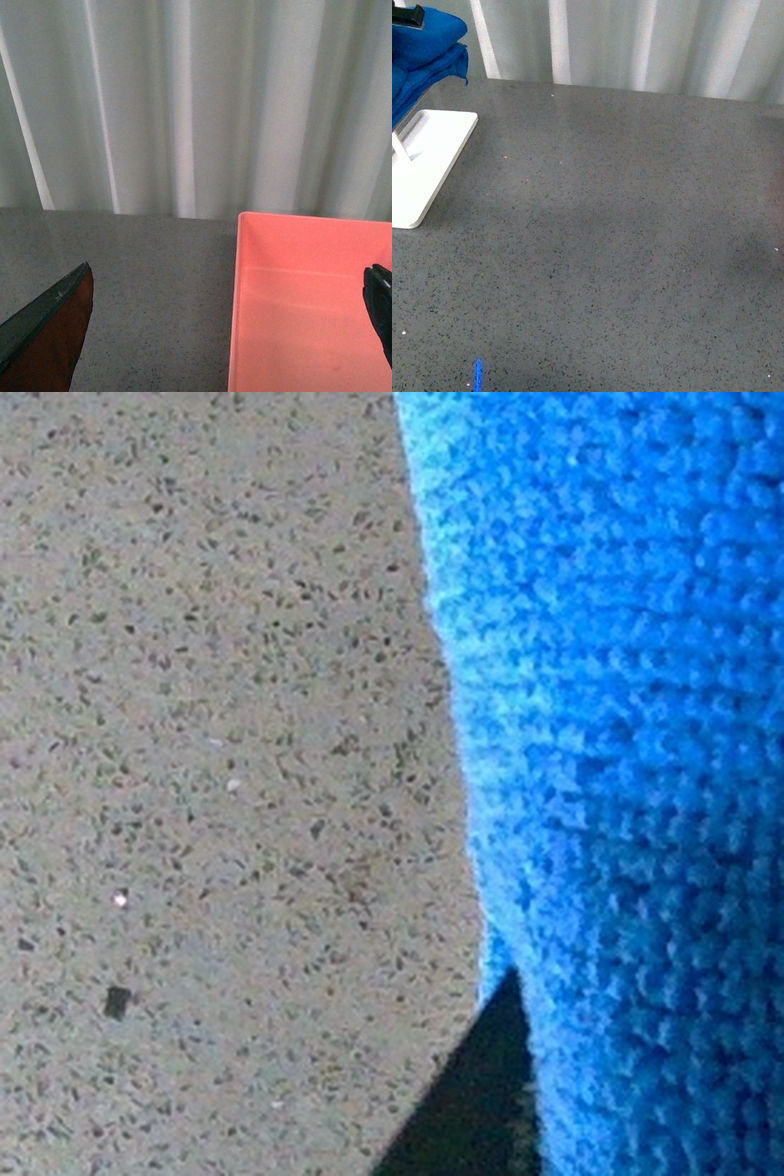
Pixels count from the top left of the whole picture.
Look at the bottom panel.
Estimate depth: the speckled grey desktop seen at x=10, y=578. 0.30 m or so.
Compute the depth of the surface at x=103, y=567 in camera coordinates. I'd estimate 0.29 m.
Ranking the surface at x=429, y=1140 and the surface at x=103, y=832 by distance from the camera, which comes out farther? The surface at x=103, y=832 is the farther one.
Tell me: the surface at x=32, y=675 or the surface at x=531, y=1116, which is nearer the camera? I'd say the surface at x=531, y=1116.
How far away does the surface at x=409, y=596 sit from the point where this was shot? The depth is 0.27 m.
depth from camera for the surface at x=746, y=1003 Maybe 0.06 m.
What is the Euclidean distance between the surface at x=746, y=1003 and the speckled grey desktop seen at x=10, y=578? ~0.27 m
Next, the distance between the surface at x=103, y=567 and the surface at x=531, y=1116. It comes to 0.24 m.
